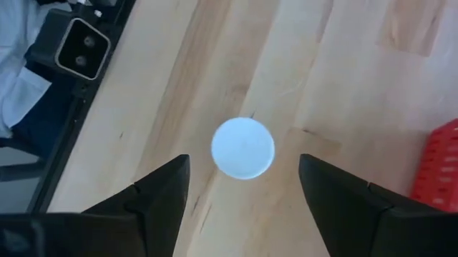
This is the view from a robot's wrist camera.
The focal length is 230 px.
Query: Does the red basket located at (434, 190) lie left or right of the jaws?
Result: Hmm, right.
